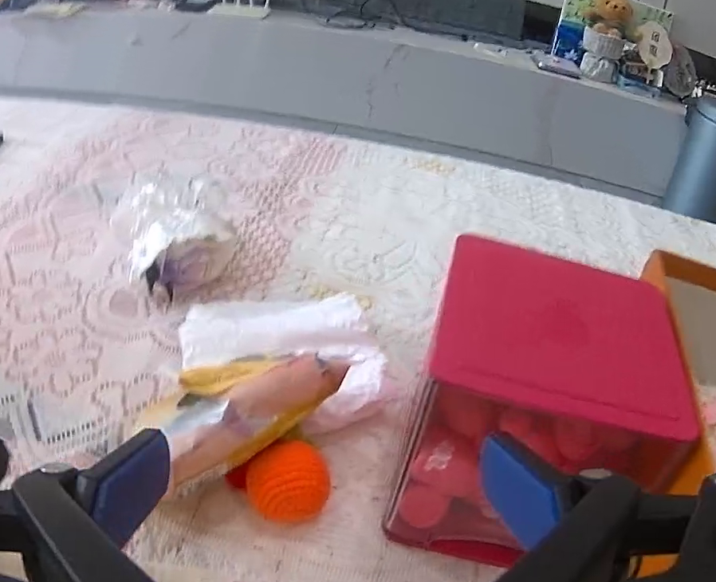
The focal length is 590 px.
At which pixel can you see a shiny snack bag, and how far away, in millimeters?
(241, 422), 256 millimeters

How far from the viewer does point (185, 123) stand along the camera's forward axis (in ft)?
2.223

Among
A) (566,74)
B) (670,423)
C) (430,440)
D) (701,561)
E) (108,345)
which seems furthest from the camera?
(566,74)

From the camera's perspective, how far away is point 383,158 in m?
0.660

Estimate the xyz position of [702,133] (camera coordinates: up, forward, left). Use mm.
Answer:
(459, 1491, -1007)

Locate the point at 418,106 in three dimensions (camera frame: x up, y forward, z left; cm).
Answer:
(56.0, 175.3, -18.6)

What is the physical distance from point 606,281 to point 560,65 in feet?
5.418

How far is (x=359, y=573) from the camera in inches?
10.41

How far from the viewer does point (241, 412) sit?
0.257 metres

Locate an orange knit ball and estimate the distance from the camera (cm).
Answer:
[289, 481], 26.6 cm

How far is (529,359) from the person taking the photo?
0.232m

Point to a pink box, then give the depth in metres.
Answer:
[552, 389], 0.219 metres

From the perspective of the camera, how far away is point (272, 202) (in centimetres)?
54.0

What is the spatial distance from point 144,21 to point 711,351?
6.118ft

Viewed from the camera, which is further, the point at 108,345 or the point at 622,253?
the point at 622,253

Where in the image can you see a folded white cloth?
[280,331]

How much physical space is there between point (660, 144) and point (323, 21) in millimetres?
1122

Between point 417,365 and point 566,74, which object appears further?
point 566,74

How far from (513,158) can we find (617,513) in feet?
5.974

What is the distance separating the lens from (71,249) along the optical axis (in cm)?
44.2

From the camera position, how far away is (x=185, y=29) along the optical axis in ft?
5.574
